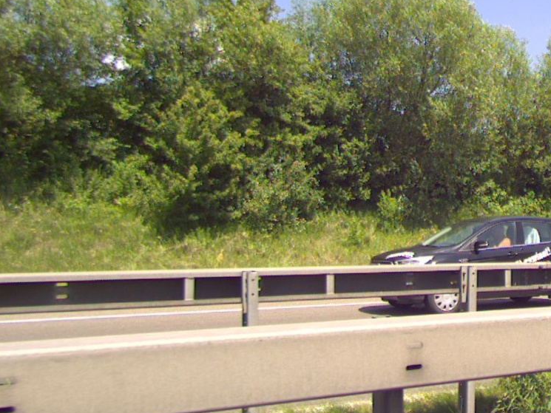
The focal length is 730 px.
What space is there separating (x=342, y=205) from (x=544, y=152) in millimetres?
9607

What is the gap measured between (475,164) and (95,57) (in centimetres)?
1397

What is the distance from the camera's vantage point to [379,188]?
2725 centimetres

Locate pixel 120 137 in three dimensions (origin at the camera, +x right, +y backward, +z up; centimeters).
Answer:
(-529, -2818, 237)

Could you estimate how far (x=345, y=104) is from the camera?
1065 inches

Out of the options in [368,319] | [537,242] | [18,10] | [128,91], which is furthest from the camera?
[128,91]

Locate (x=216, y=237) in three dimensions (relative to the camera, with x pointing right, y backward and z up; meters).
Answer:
(-1.76, -24.25, -0.95)

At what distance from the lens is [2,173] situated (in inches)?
1001

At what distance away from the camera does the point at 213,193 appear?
80.3ft

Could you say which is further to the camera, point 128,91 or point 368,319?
point 128,91

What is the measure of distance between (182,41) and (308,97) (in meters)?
4.63

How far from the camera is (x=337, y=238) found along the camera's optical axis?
82.4ft

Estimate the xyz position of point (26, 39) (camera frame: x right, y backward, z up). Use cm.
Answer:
(-783, -2641, 524)

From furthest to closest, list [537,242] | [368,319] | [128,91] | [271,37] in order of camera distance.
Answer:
[128,91]
[271,37]
[537,242]
[368,319]

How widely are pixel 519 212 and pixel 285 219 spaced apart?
33.4 ft

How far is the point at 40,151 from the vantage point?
87.4 ft

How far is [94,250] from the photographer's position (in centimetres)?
2240

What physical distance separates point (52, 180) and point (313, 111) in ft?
28.8

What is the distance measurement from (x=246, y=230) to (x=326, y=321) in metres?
14.1

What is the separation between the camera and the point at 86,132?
2624 cm

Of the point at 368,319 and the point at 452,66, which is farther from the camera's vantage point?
the point at 452,66

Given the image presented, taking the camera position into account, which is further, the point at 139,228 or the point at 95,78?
the point at 95,78

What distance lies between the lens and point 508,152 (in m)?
33.3
